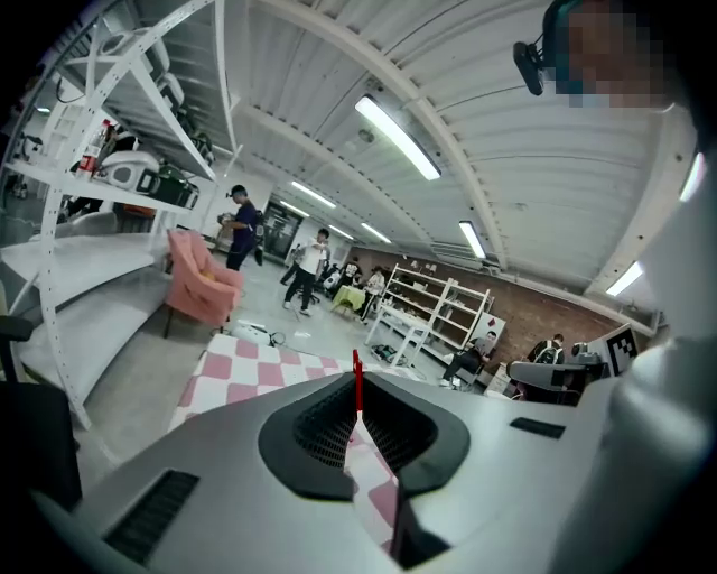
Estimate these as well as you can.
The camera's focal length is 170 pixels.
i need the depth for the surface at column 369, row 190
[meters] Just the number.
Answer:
3.144
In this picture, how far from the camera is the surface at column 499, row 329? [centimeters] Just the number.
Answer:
268.8
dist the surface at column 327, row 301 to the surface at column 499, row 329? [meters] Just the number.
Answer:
4.199
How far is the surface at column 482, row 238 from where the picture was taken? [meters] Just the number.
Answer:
2.946
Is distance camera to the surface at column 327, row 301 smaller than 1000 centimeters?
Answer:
Yes.
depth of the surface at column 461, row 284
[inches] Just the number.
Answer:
155.7
